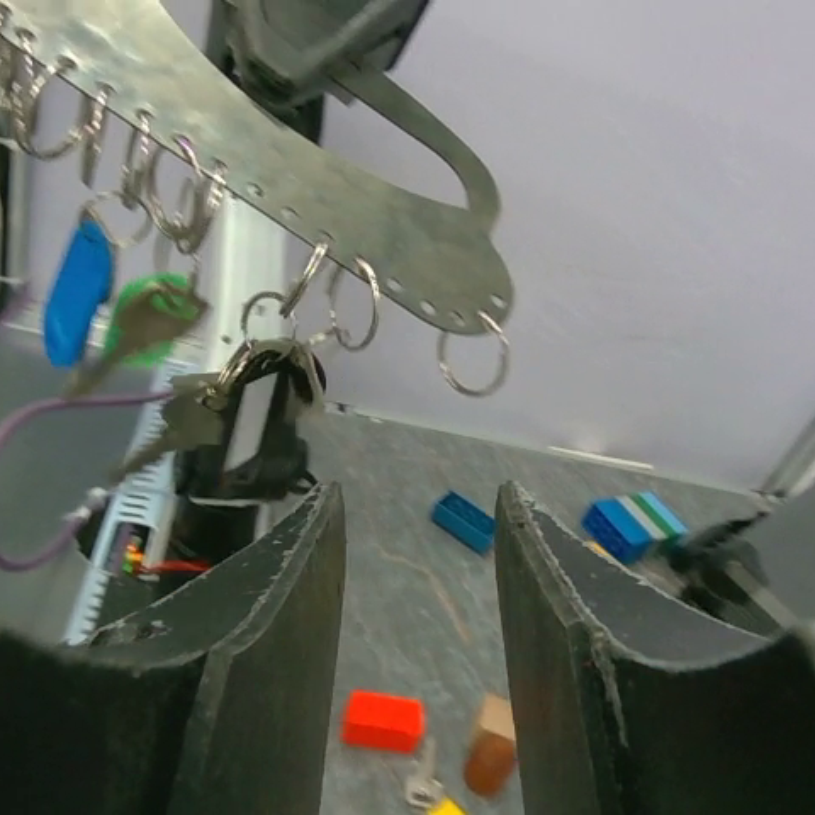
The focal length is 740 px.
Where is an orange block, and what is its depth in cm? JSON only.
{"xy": [384, 725], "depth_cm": 48.9}
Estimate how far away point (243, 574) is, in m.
0.095
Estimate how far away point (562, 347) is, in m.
0.892
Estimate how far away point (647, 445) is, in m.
0.998
